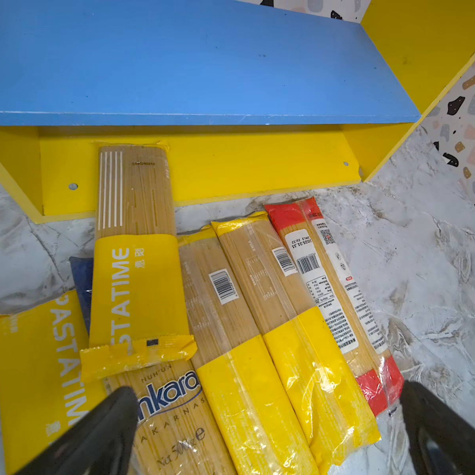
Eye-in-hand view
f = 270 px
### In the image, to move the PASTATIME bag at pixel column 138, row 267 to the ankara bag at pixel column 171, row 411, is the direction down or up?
down

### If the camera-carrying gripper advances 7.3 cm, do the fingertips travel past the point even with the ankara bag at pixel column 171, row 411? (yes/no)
no

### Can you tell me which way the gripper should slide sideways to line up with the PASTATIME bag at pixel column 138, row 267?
left

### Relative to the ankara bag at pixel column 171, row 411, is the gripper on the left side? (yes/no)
no

